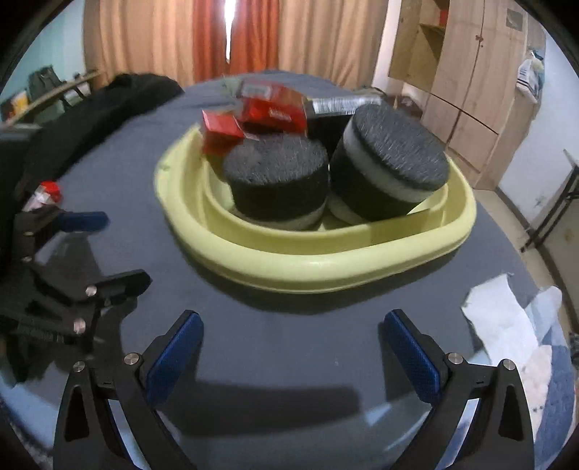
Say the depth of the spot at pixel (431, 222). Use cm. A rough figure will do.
Roughly 14 cm
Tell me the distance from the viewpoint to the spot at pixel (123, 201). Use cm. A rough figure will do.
Roughly 19 cm
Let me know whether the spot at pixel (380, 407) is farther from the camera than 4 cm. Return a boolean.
True
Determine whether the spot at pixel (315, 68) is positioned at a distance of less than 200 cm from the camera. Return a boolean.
True
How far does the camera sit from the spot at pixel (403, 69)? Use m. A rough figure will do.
Roughly 1.21 m
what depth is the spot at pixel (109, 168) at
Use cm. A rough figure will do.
Roughly 23 cm
